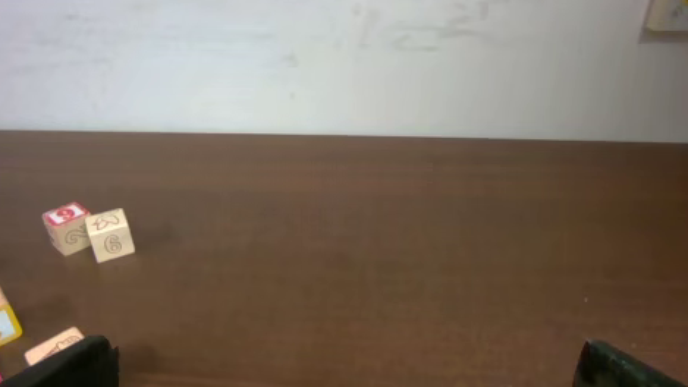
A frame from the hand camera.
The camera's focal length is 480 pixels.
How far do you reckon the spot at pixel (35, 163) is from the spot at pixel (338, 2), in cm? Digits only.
40.2
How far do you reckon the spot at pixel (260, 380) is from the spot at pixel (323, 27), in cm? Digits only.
41.7
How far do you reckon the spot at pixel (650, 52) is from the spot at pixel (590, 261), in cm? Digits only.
32.6
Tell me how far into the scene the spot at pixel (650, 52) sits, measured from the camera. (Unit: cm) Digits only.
56.7
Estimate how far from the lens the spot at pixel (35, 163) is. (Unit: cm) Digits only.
55.4
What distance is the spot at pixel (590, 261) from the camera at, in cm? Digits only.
39.9
